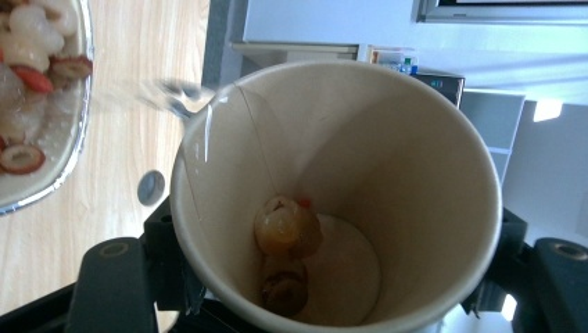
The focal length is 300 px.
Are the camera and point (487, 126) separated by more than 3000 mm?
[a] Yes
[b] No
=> b
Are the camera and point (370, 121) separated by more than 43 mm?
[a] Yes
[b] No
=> a
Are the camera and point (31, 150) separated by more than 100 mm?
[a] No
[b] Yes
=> b
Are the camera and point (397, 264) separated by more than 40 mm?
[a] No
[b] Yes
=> b
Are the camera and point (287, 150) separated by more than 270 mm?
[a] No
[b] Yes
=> a
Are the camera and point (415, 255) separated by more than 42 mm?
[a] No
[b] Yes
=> b
